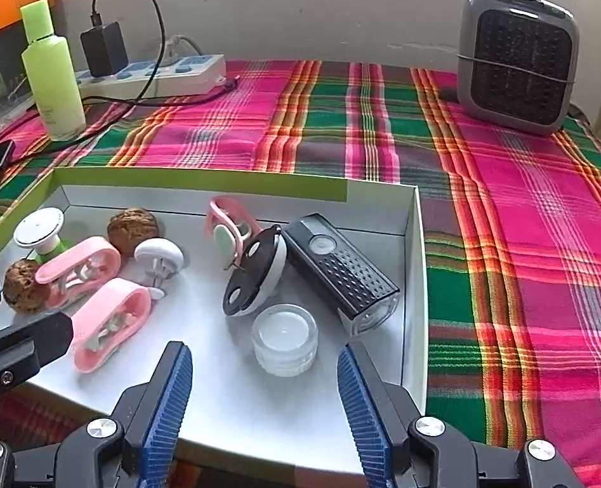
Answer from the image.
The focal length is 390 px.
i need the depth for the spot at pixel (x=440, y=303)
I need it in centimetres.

~18.9 cm

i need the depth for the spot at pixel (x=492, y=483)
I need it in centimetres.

~6.5 cm

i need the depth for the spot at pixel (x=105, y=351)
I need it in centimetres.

~15.9 cm

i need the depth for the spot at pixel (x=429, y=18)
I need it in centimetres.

~47.3 cm

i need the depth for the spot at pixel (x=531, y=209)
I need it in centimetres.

~24.2 cm

